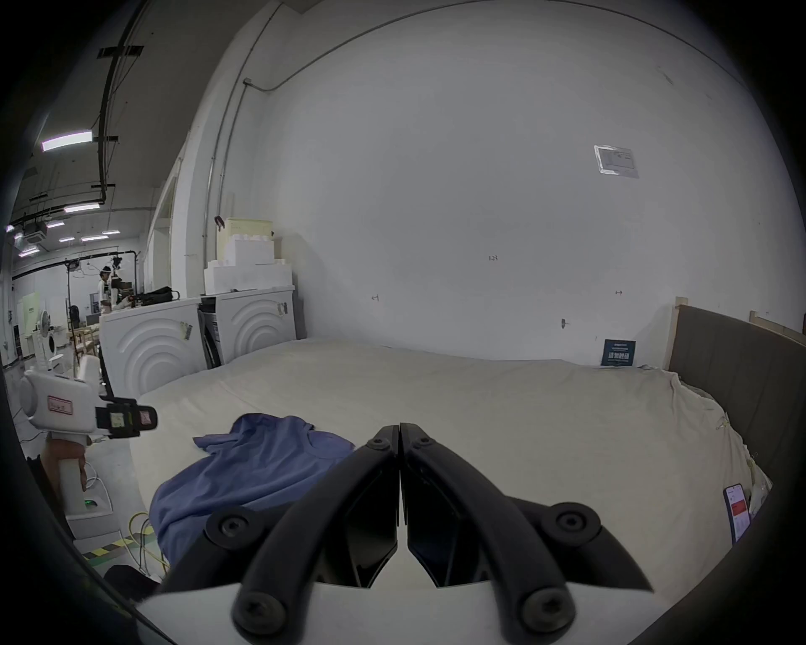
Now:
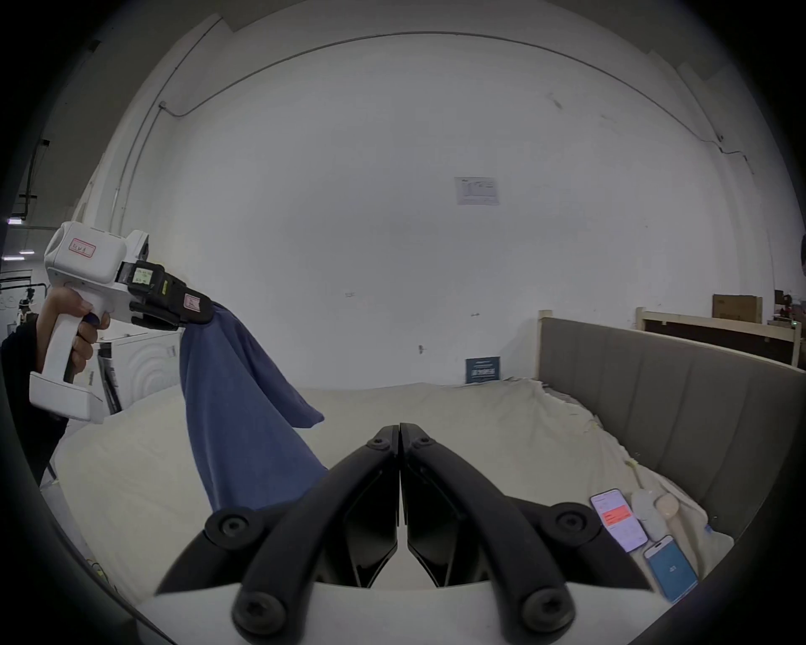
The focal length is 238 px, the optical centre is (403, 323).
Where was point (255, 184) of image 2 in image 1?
[376, 143]
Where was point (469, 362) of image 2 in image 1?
[607, 343]
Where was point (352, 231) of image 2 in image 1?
[494, 191]
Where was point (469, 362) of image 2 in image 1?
[608, 343]
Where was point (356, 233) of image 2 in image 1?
[498, 193]
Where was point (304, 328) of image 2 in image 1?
[438, 291]
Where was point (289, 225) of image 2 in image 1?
[421, 182]
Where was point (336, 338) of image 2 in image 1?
[474, 304]
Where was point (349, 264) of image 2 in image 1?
[492, 226]
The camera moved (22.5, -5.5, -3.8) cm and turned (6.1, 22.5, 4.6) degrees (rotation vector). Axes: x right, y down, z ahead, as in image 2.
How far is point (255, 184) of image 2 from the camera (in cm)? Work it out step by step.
Same point in image 1: (376, 143)
Lens distortion: too large to triangulate
Depth by eye ≈ 113.1 cm
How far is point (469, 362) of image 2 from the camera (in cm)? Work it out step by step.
Same point in image 1: (608, 343)
Lens distortion: too large to triangulate
Depth by eye ≈ 114.3 cm
